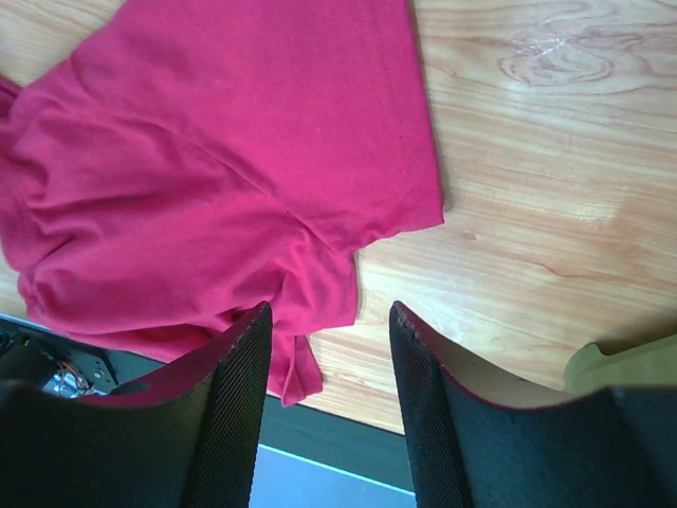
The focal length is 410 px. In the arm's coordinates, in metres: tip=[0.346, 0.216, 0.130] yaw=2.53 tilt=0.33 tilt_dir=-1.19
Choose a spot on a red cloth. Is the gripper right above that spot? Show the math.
Red cloth: pixel (201, 168)
Where the gripper would land: (385, 171)
Error right in the picture ≈ -0.112 m
Error up in the picture ≈ -0.010 m
Picture right, in the arm's axes = (cos(yaw), sin(yaw)) = (cos(2.53), sin(2.53)) = (-0.819, 0.574)
Picture up, in the arm's axes = (-sin(yaw), cos(yaw)) = (-0.574, -0.819)
Move = error right · picture right + error up · picture up = -0.112 · (-0.819, 0.574) + (-0.010) · (-0.574, -0.819) = (0.097, -0.056) m
Target = tip + move = (0.346, 0.216) + (0.097, -0.056) = (0.443, 0.160) m
Length of the move = √(0.097² + (-0.056)²) = 0.112 m
Lined up (within 0.02 m)? 0.112 ≥ 0.02, so no
